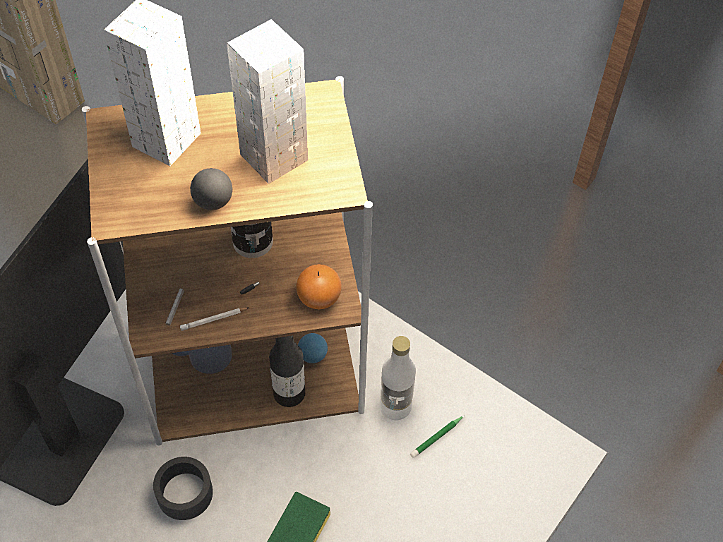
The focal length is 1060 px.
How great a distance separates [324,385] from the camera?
1997 mm

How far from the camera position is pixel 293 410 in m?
1.97

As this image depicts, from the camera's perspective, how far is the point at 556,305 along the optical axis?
3.09 metres

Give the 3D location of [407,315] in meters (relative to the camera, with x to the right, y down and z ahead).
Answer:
(0.133, 0.127, 3.060)

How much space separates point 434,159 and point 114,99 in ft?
3.53

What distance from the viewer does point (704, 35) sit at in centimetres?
372.4

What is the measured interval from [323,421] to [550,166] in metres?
1.68

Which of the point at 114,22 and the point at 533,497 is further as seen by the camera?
the point at 533,497

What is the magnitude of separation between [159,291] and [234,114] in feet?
1.17

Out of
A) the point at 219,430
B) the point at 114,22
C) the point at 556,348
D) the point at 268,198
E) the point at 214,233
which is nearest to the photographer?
the point at 114,22

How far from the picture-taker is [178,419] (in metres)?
1.95

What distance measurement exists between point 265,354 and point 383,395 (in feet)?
0.84

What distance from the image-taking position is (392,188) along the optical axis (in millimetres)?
3319

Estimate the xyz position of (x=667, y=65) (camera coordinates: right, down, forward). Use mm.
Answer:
(1048, -705, 3639)

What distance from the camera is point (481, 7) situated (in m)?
3.79

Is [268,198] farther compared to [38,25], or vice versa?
[38,25]

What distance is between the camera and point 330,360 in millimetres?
2028
